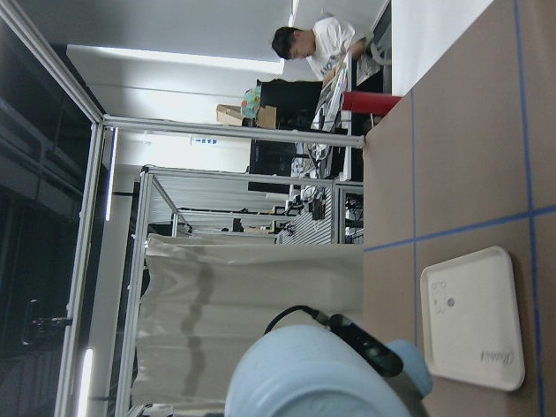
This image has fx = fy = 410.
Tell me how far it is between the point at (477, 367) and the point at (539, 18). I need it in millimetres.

565 mm.

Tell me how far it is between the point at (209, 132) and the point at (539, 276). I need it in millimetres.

1043 mm.

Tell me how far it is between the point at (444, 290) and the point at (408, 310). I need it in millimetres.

171 mm.

